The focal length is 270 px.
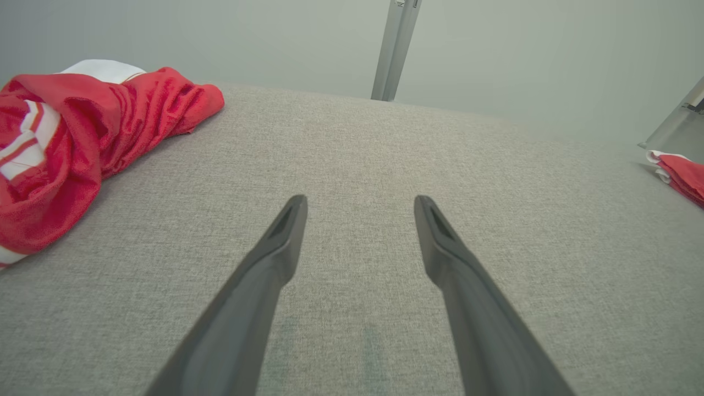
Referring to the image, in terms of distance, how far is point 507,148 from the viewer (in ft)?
1.083

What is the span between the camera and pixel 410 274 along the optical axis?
0.579 feet

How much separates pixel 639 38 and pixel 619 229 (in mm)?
793

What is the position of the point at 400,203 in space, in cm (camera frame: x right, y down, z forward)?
(4.1, 1.1, 22.3)

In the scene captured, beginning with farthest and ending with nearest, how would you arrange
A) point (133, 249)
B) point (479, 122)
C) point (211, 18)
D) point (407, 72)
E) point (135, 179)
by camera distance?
point (407, 72), point (211, 18), point (479, 122), point (135, 179), point (133, 249)

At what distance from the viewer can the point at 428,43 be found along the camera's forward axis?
0.631 meters

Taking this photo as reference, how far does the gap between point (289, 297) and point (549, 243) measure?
210 mm

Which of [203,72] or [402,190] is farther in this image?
[203,72]

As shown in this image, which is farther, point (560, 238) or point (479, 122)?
point (479, 122)

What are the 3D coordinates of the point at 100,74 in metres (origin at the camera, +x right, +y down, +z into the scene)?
(-0.274, -0.126, 0.281)

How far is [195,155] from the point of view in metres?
0.225

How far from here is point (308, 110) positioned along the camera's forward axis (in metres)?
0.326

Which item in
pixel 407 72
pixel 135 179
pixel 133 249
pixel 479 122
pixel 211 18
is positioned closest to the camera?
pixel 133 249

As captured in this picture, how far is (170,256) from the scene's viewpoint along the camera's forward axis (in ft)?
0.517

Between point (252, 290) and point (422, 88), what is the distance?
73.2 cm

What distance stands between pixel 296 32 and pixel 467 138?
450mm

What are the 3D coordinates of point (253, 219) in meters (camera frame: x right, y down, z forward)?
(-0.067, 0.021, 0.187)

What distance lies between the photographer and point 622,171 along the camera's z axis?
342 millimetres

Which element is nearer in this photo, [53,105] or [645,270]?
[53,105]

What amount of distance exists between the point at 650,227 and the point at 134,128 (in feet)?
1.581

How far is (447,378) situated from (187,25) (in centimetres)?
69.8

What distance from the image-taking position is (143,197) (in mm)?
184

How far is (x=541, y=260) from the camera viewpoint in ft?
0.666
